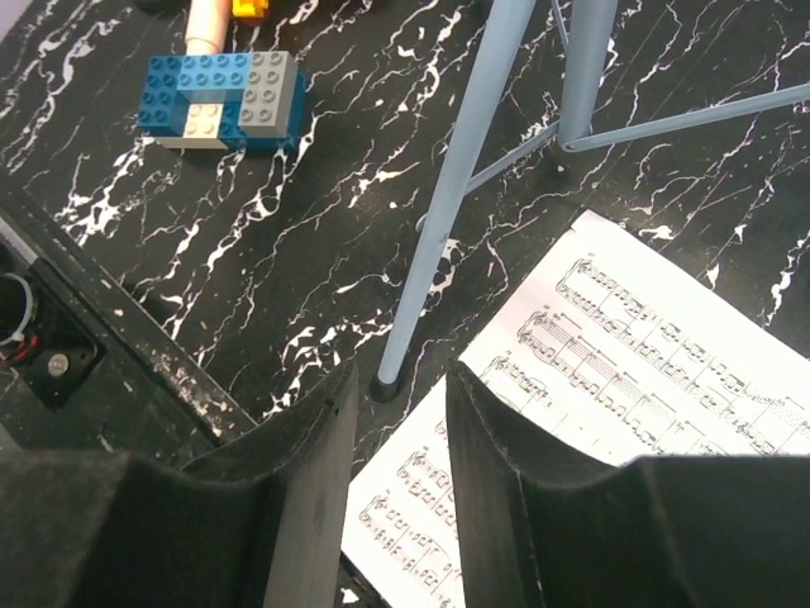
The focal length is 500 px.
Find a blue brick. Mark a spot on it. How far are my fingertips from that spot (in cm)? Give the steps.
Where the fingertips would meet: at (400, 375), depth ≈ 14.9 cm
Blue brick: at (211, 79), depth ≈ 39.6 cm
Ahead = object depth − fingertip depth = 39.6 − 14.9 = 24.7 cm
Right of the fingertips ≈ -15.5 cm
Down from the fingertips ≈ -20.5 cm
Straight-line distance = √(ahead² + right² + down²) = √(24.7² + (-15.5)² + (-20.5)²) = 35.6 cm
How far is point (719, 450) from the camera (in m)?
0.303
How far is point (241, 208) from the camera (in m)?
0.415
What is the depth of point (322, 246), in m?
0.391
